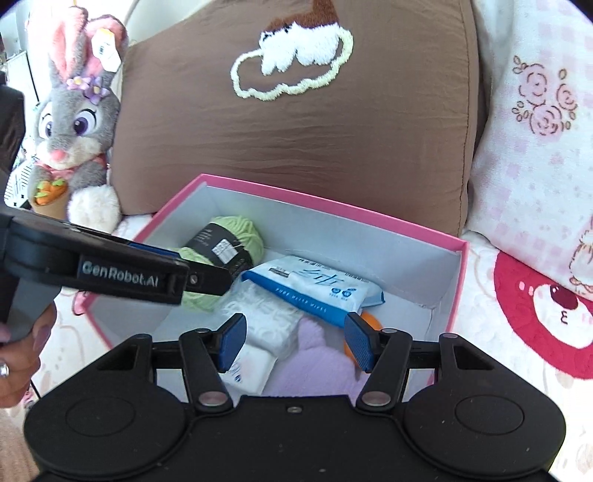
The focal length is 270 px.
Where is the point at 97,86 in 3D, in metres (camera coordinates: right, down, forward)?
(-0.372, -0.323, 0.348)

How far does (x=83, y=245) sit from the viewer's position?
7.9 centimetres

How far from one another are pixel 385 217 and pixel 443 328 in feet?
0.308

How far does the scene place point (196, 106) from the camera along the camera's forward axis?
12.23 inches

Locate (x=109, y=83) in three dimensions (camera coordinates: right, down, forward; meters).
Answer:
(-0.360, -0.340, 0.370)

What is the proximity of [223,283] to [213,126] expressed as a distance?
0.236m

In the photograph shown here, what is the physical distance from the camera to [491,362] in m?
0.065

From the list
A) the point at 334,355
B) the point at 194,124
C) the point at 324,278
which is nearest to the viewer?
the point at 334,355

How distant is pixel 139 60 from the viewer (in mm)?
363

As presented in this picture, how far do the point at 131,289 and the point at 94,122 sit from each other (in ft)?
1.632

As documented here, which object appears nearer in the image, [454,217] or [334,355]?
[334,355]

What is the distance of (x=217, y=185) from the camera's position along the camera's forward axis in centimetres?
29.6

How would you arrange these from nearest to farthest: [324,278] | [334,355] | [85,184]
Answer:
1. [334,355]
2. [324,278]
3. [85,184]

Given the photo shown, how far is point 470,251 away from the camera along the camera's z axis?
284mm

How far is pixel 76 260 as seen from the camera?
7.8 centimetres

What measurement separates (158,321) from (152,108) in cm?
32.5

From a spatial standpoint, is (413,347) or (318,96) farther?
(318,96)

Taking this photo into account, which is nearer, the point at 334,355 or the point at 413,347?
the point at 413,347

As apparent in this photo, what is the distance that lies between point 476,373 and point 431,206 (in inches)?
9.47

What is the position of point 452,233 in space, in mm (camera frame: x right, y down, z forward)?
(188, -28, 287)

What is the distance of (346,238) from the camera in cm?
24.6

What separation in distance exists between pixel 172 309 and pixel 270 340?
0.485 feet

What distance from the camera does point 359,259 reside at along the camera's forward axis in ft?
0.851
